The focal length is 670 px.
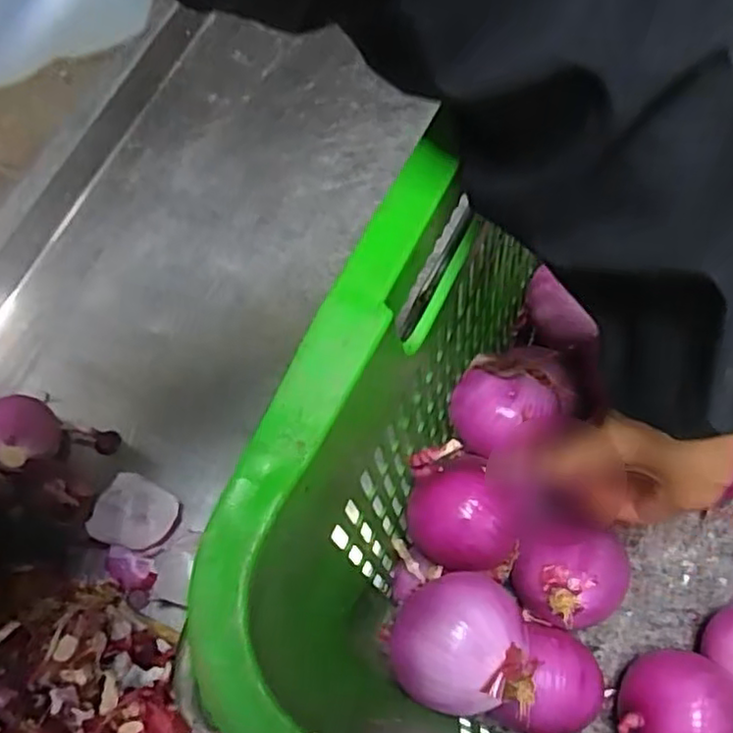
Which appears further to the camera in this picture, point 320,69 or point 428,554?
point 320,69

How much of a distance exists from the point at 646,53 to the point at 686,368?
0.355ft

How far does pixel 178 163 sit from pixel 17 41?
18.29 inches

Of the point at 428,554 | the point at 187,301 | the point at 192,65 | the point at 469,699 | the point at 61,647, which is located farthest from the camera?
the point at 192,65

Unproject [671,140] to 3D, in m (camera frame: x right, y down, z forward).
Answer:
(0.102, -0.074, 0.226)

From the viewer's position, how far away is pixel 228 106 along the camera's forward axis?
0.659 m

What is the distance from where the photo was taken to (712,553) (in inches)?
18.17

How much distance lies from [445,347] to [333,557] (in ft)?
0.413

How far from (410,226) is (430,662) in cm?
22.0

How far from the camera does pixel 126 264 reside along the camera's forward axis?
2.015 feet

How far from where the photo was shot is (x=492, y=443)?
0.405m

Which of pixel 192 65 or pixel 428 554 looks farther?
pixel 192 65

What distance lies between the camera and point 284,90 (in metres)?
0.654

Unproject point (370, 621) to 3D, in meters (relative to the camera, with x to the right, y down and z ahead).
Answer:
(0.003, 0.168, 0.421)

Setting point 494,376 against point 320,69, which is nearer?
point 494,376

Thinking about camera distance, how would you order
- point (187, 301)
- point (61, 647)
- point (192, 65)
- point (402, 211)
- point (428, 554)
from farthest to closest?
point (192, 65) → point (187, 301) → point (61, 647) → point (428, 554) → point (402, 211)

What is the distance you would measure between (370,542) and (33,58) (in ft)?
0.822

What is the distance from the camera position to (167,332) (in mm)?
594

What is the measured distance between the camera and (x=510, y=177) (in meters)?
0.253

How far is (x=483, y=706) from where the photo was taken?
332 mm

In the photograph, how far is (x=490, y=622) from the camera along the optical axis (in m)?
0.341

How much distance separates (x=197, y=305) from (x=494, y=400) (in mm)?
307

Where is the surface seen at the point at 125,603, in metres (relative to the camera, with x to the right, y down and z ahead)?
(-0.173, 0.174, 0.484)
